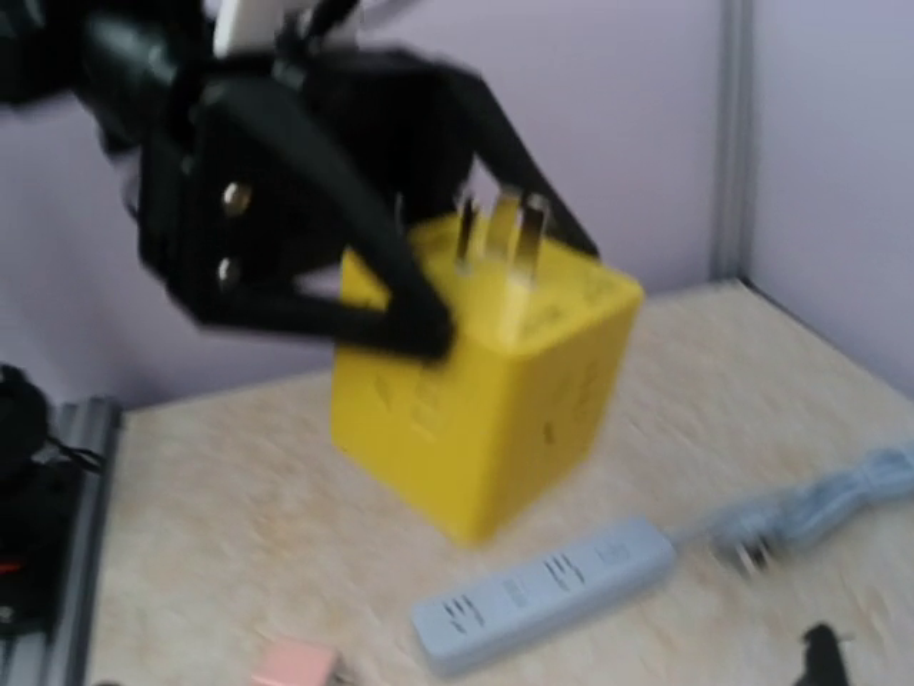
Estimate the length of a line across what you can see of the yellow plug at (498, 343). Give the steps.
Actual size ≈ 8.0 cm
Edge pixels: (388, 483), (572, 250)
Size in the image = sqrt((572 - 388)^2 + (483 - 250)^2) = 297 px
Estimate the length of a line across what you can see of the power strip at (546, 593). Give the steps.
Actual size ≈ 4.6 cm
Edge pixels: (532, 560), (561, 627)
Size in the image = sqrt((561 - 532)^2 + (627 - 560)^2) = 73 px
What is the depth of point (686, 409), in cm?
62.8
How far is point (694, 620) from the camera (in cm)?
43.1
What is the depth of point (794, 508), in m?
0.47
